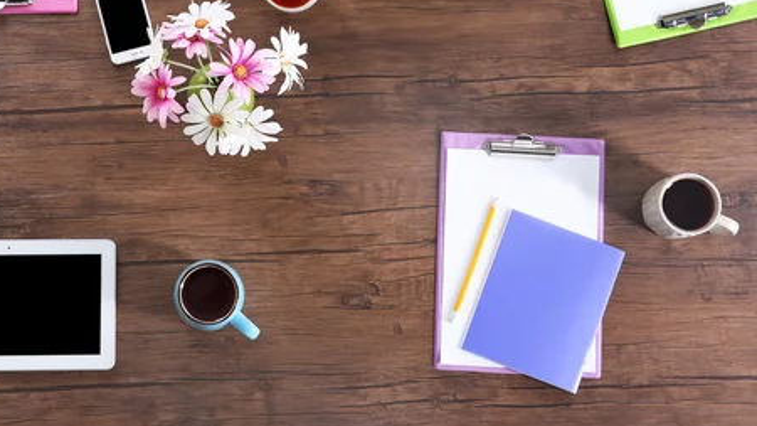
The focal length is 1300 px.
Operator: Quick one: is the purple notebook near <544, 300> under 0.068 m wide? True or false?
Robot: false
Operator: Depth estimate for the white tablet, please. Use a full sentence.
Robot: From the lens, the white tablet is about 1.72 m away.
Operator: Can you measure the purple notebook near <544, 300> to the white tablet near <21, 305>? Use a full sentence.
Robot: The real-world distance between the purple notebook near <544, 300> and the white tablet near <21, 305> is approximately 0.69 m.
